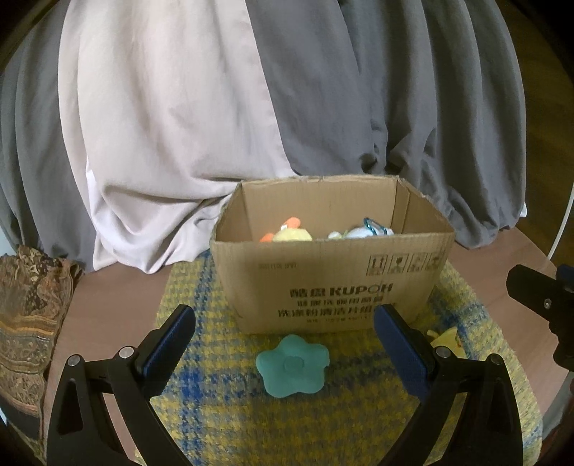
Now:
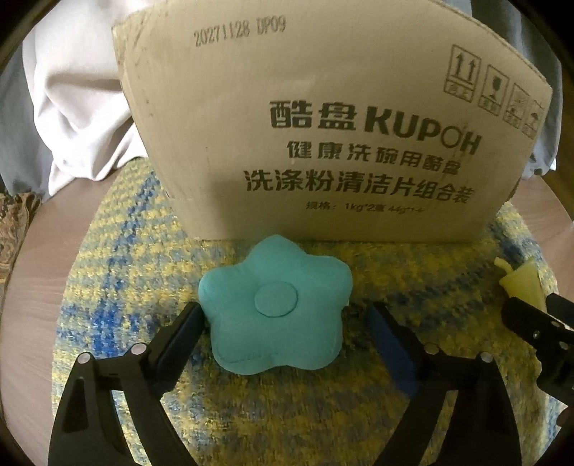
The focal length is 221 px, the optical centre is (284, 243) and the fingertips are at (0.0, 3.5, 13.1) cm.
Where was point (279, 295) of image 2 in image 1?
[295, 362]
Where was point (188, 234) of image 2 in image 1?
[242, 330]
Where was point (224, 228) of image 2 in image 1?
[264, 329]
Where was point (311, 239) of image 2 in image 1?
[310, 333]
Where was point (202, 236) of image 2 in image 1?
[251, 332]
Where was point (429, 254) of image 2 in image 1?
[377, 336]
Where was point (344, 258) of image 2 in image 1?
[327, 342]
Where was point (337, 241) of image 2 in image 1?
[324, 333]
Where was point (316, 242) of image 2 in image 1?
[312, 334]
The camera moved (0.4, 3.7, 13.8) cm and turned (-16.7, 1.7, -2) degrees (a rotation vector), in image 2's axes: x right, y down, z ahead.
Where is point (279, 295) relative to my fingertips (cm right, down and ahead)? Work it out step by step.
Same point in image 1: (295, 362)
Lens distortion: too large to triangulate
Estimated depth ≈ 10.3 cm
Right of the camera = (x - centre x) * depth / focal length = (279 - 284) * 10.3 / 221 = -0.2 cm
Down from the camera = (y - centre y) * depth / focal length = (295 - 243) * 10.3 / 221 = 2.4 cm
From the fingertips = (right, down, depth) - fingertips = (-0.2, 2.4, 10.3) - (0.0, 3.5, 13.1) = (-0.2, -1.1, -2.8) cm
Between the fingers? maybe
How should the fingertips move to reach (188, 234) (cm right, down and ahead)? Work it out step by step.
Same point in image 1: (242, 330)
Lens distortion: small
Corrected for the turn = (242, 330) rotated by (16.7, -1.7, 2) degrees = (236, 260)
Shift in x = 236 - 188 = 48 px
Pixels from centre = 236 - 284 = -48 px
Depth = (focal length * move right - pixels from centre * move ahead) / shift = (221 * 0.4 - (-48) * 13.8) / 48 = (88.4 - (-662.4)) / 48 = 750.8 / 48 = 15.6 cm
Right of the camera ≈ -7.2 cm
Down from the camera ≈ -0.7 cm
From the fingertips = (right, down, depth) - fingertips = (-7.2, -0.7, 15.6) - (0.0, 3.5, 13.1) = (-7.2, -4.2, 2.5) cm
Between the fingers? no
